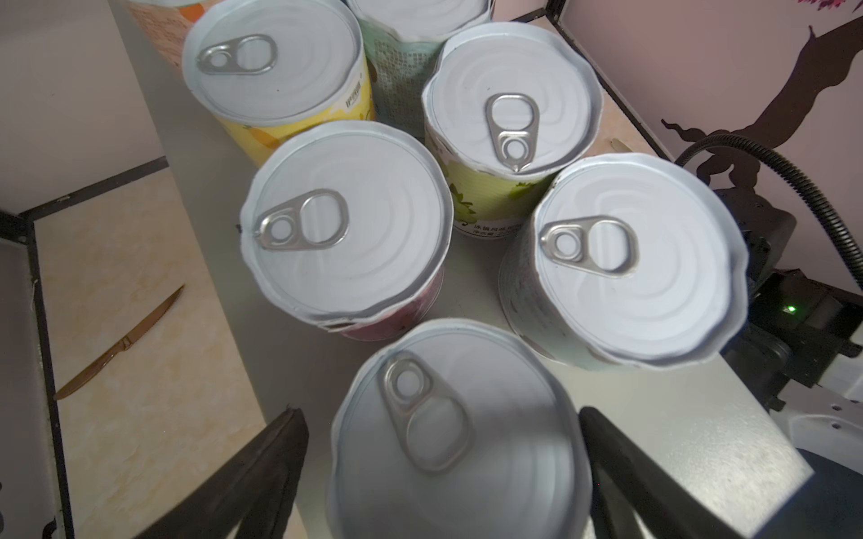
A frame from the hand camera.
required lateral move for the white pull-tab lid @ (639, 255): right
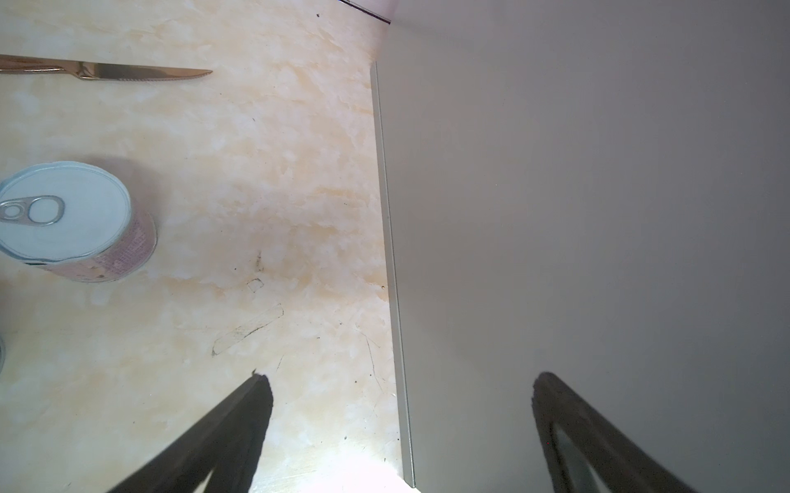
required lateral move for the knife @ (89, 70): left
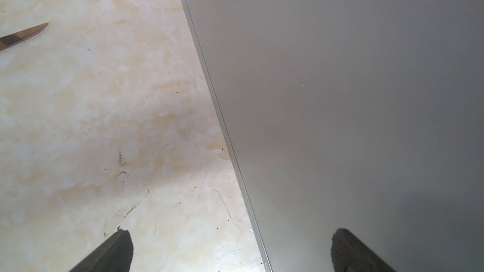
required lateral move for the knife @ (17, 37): left
